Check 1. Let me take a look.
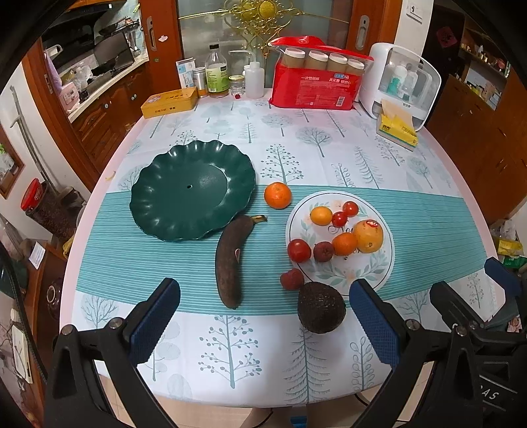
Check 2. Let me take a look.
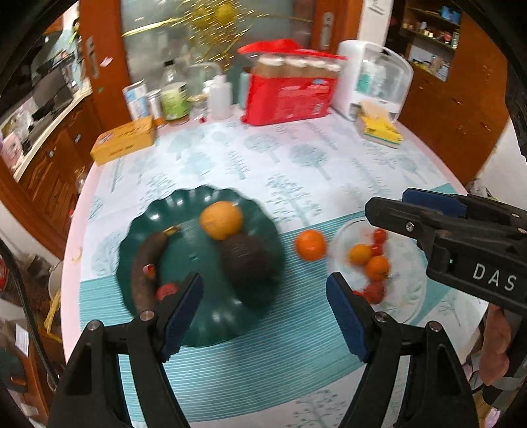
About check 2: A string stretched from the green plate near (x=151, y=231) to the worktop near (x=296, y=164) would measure 0.304 m.
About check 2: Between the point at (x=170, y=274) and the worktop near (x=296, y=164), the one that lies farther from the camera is the worktop near (x=296, y=164).
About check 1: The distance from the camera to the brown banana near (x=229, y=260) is 0.265 m.
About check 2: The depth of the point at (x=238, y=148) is 0.430 m.
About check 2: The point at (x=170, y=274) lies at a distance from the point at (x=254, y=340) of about 0.141 m.
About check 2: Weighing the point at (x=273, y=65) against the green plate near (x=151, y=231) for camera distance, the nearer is the green plate near (x=151, y=231).
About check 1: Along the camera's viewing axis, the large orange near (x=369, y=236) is 0.271 m out.
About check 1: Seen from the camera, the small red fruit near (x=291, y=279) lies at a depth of 0.257 m.
